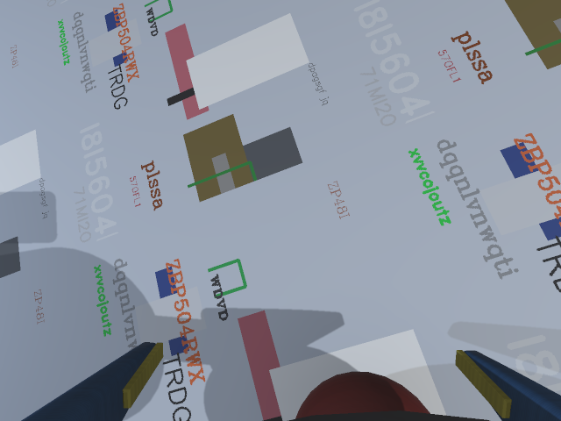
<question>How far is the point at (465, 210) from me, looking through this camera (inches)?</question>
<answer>6.2 in</answer>
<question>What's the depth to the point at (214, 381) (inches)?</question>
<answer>6.6 in</answer>
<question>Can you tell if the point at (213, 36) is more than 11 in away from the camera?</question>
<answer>no</answer>
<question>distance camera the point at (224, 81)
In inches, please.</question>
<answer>8.0 in</answer>
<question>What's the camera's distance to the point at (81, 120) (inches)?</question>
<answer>8.8 in</answer>
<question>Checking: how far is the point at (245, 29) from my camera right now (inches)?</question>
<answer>8.1 in</answer>
